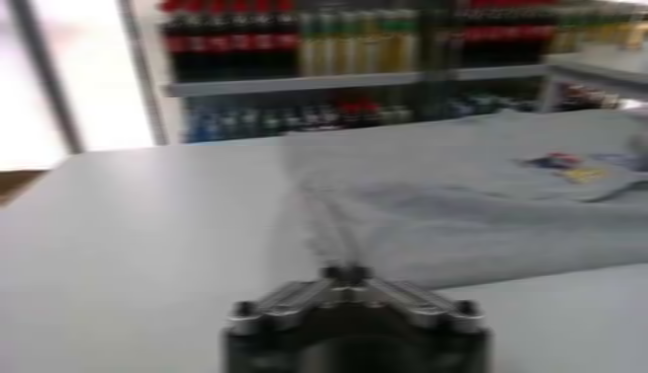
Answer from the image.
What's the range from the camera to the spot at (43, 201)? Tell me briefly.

Around 31.1 cm.

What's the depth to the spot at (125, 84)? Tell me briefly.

160.8 cm.

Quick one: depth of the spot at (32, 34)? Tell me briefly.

Depth: 143.9 cm.

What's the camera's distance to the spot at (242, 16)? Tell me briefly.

It's roughly 101.7 cm from the lens.

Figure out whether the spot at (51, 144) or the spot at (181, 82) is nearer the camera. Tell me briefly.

the spot at (181, 82)

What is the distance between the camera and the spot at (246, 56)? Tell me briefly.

104.2 cm.

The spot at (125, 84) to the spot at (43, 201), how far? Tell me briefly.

About 155.8 cm apart.

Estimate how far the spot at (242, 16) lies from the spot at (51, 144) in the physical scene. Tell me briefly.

I'd say 137.5 cm.

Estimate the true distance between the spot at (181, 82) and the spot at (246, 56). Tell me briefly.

About 21.4 cm apart.

